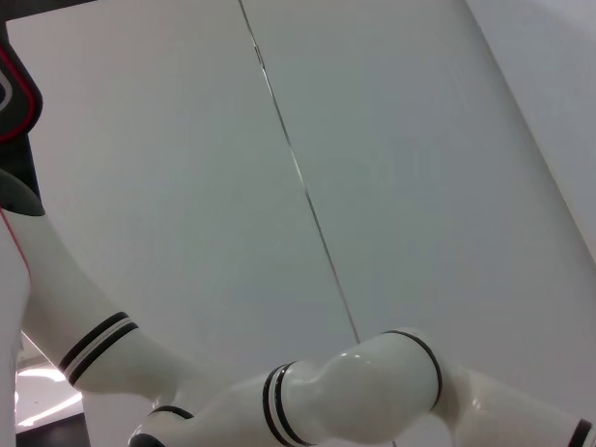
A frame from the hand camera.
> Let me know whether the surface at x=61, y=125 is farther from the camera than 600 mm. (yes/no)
Yes.
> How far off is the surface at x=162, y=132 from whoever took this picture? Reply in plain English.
Measured from the camera, the surface at x=162, y=132 is 918 mm away.
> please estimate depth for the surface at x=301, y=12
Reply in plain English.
The image puts the surface at x=301, y=12 at a depth of 1006 mm.
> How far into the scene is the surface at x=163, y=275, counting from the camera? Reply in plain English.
The range from the camera to the surface at x=163, y=275 is 847 mm.
